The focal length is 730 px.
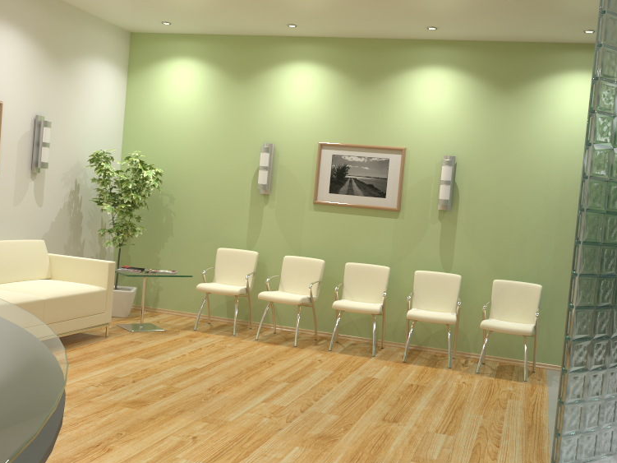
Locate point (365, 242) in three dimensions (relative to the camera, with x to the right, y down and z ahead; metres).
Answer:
(0.63, 0.12, 8.06)

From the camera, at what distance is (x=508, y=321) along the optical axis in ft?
23.9

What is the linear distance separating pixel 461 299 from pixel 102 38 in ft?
16.4

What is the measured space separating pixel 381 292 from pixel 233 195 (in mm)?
2112

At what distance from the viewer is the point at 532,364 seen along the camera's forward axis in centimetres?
724

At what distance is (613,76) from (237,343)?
14.7ft

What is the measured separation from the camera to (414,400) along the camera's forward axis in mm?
5794

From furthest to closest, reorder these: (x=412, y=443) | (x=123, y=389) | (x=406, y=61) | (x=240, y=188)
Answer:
(x=240, y=188) → (x=406, y=61) → (x=123, y=389) → (x=412, y=443)

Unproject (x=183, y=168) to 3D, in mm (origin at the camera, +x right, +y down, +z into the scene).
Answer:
(-1489, -745, 8734)

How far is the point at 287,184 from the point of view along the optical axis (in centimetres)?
834

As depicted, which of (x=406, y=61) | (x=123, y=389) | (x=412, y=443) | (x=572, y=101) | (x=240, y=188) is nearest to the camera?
(x=412, y=443)

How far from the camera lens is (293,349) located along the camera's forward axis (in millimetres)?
7380

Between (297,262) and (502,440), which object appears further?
(297,262)

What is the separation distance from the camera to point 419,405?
18.6ft

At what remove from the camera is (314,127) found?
8228 millimetres

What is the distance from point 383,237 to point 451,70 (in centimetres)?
193

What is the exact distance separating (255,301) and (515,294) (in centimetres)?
294

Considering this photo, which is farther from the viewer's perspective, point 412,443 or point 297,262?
point 297,262

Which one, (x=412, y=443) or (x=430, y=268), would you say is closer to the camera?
(x=412, y=443)

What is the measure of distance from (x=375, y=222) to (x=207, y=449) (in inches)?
166

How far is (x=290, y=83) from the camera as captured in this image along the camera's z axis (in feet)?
27.3

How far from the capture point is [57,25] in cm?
763

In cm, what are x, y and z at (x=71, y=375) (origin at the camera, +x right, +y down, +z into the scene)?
(-183, 111, 566)
